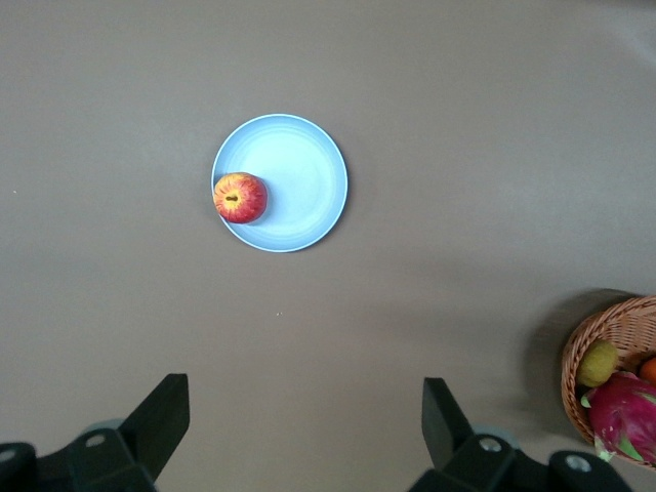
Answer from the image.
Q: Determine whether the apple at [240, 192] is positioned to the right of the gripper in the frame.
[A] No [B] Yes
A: [A]
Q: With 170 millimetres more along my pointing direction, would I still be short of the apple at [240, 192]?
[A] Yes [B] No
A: [A]
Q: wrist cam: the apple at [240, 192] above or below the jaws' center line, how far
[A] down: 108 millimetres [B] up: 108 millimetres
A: [B]
